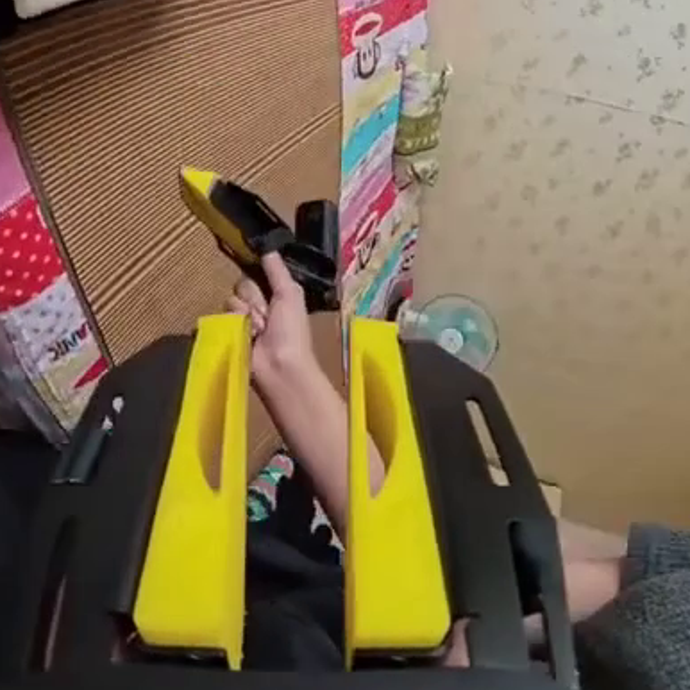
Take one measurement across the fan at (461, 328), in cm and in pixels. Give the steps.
Real size: about 40.1 cm
Opposite edges: (422, 307), (497, 347)
Size in pixels = sqrt((497 - 422)^2 + (347 - 307)^2) = 85 px
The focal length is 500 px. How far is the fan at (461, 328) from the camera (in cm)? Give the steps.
Distance from the camera = focal length * real size / size in pixels = 500 * 40.1 / 85 = 235.9 cm
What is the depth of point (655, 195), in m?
1.710
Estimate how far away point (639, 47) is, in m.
1.408
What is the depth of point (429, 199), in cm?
223.4
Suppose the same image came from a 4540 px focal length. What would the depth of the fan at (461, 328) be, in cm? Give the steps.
Distance from the camera = focal length * real size / size in pixels = 4540 * 40.1 / 85 = 2141.8 cm
